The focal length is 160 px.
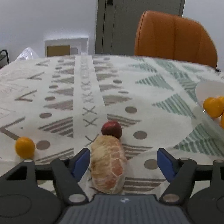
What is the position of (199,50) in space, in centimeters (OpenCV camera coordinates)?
(44.2, -31.7, 68.7)

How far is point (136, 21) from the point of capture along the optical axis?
1.413 metres

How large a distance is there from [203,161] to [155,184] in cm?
7.2

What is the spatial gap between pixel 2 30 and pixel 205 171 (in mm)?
1936

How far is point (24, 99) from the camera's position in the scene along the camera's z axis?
249 millimetres

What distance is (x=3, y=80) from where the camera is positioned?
12.26 inches

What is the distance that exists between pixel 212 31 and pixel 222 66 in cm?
31.8

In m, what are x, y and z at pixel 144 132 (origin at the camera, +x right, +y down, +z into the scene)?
(0.043, 0.027, 0.207)

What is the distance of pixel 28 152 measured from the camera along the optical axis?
158 mm

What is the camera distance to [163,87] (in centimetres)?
30.7

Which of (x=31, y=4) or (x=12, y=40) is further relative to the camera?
(x=12, y=40)

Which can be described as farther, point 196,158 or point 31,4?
point 31,4

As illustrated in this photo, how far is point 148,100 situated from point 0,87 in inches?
12.18

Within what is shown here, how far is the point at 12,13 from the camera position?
117.6 centimetres

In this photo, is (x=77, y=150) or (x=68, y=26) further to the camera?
(x=68, y=26)

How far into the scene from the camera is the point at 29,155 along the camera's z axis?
0.526 ft

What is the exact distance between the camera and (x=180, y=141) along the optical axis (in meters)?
0.195

